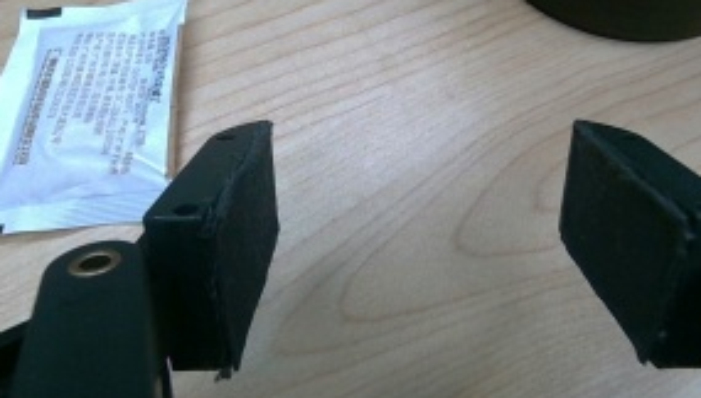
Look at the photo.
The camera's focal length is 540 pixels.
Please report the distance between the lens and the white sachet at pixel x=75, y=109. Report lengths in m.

0.133 meters.

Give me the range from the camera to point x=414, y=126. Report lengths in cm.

13.2 centimeters.

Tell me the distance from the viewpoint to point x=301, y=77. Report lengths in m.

0.140 meters.

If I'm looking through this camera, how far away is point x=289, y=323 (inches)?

4.5 inches.

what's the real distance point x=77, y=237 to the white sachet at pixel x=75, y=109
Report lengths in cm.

3.2 centimeters.

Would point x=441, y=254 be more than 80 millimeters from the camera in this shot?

Yes.

